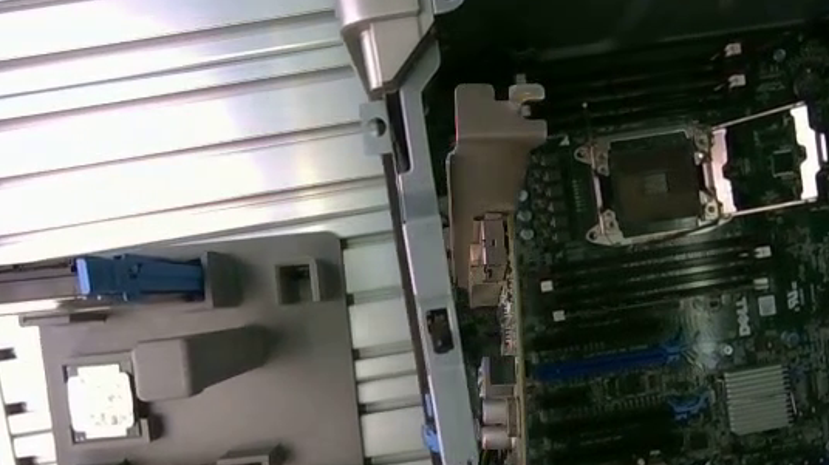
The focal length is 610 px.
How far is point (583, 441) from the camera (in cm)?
42.5
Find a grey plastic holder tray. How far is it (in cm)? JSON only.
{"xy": [242, 436], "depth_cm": 43.5}
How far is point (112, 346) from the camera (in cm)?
42.9
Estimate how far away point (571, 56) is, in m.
0.407
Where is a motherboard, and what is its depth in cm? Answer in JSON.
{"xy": [689, 317], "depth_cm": 42.1}
